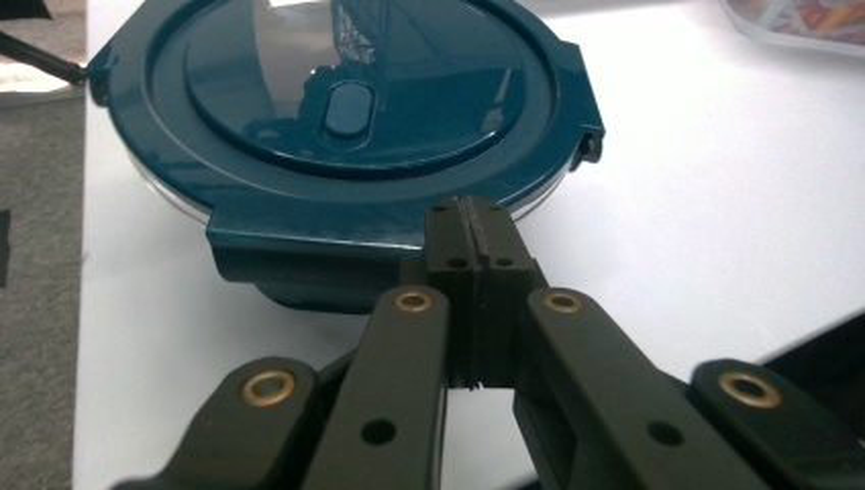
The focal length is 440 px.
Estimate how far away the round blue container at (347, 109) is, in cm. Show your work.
True size ≈ 14.6 cm
Opposite edges: (133, 155), (598, 155)
Size in pixels = 598 - 133 = 465 px
Distance = focal length × true size / size in pixels = 440 × 14.6 / 465 = 13.8 cm
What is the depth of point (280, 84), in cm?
15.0
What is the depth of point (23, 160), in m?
1.043
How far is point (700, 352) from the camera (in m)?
0.171
